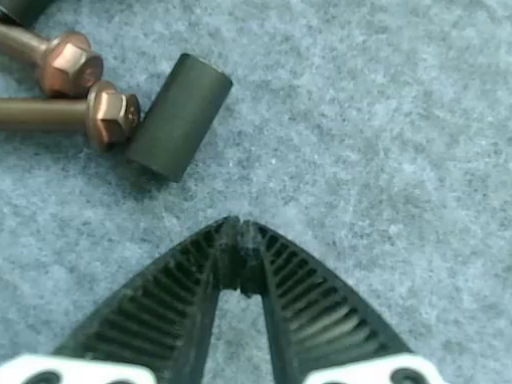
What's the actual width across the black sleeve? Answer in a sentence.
A grasp on the black sleeve requires a jaw opening of about 1.7 centimetres.
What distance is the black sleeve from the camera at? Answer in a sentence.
The distance between the lens and the black sleeve is 12.4 centimetres.
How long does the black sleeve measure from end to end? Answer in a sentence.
At full length, the black sleeve measures close to 3.3 centimetres.
